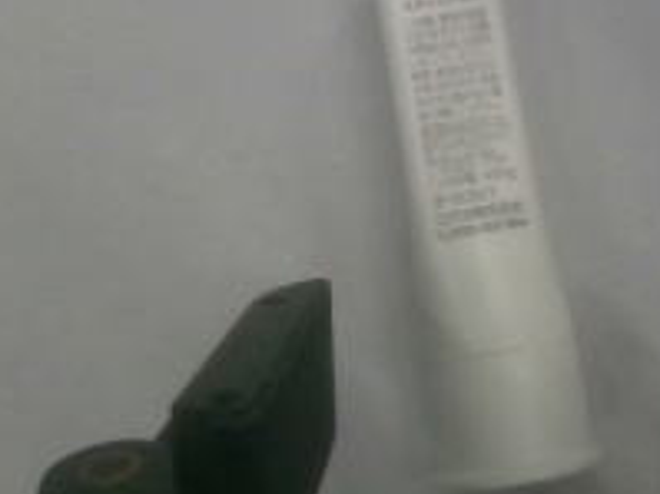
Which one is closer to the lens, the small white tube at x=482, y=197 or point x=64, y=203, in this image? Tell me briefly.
The small white tube at x=482, y=197 sits closer.
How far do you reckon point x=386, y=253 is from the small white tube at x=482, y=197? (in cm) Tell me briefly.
2.9 cm
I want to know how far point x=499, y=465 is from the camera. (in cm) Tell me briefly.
9.7 cm or so.
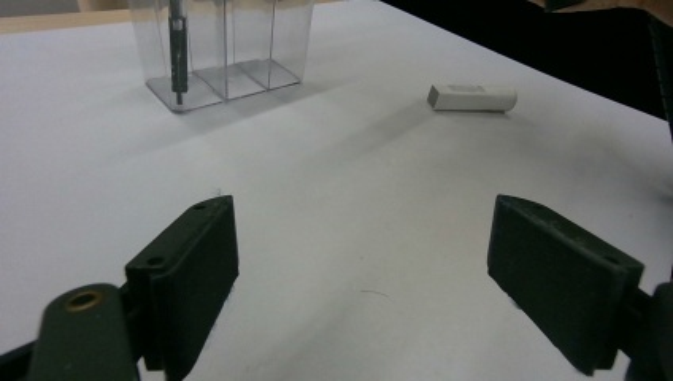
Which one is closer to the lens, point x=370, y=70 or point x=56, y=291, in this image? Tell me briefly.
Point x=56, y=291 sits closer.
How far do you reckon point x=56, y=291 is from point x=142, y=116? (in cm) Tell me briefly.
14.2 cm
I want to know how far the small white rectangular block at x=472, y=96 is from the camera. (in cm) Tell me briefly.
33.5 cm or so.
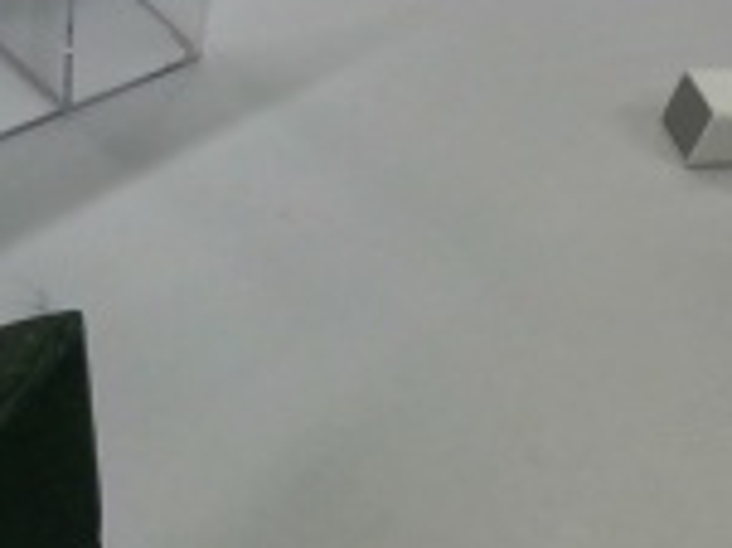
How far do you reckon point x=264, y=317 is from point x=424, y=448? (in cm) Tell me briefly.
4.3 cm
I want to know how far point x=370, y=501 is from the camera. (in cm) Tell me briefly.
19.4 cm or so.
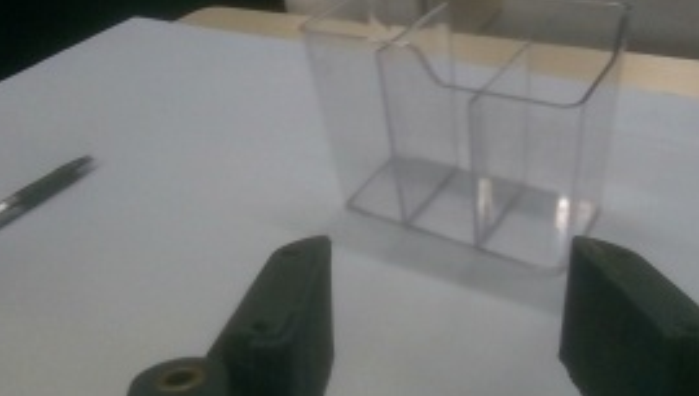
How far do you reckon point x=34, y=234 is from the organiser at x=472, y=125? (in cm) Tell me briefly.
27.0 cm
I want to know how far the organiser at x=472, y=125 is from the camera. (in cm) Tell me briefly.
22.9 cm or so.
